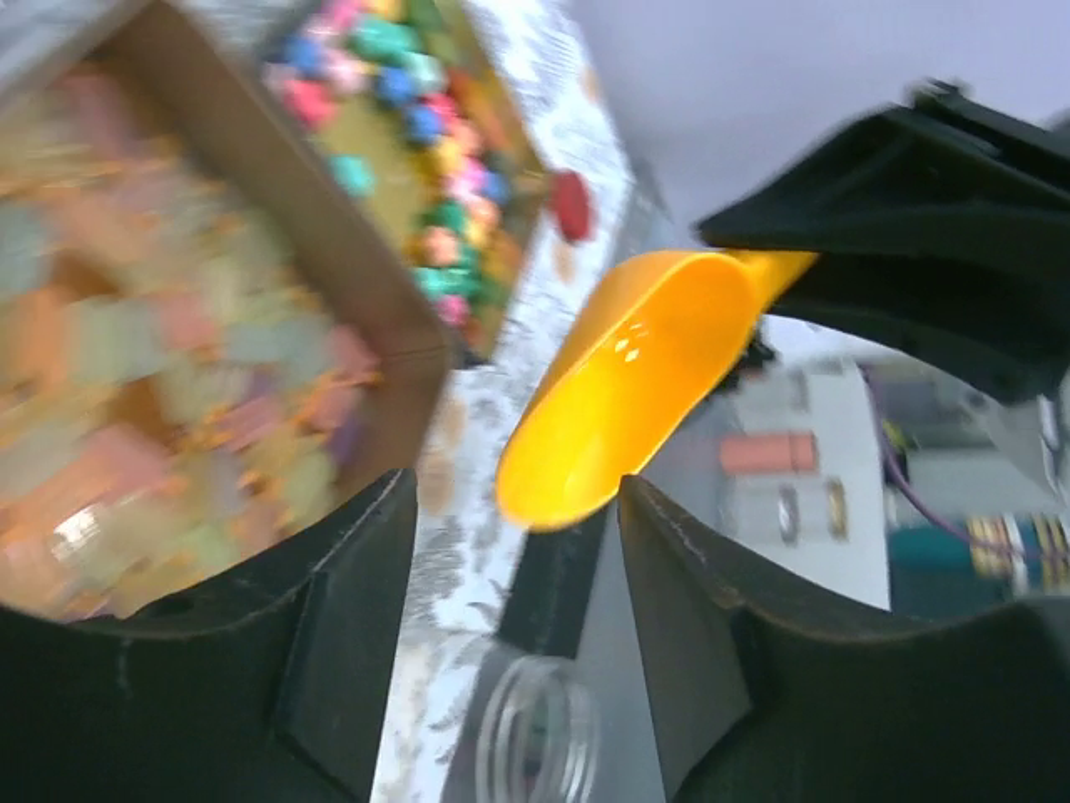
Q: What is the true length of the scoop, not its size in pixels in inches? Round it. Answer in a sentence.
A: Along its longest axis, the scoop measures 4 inches.
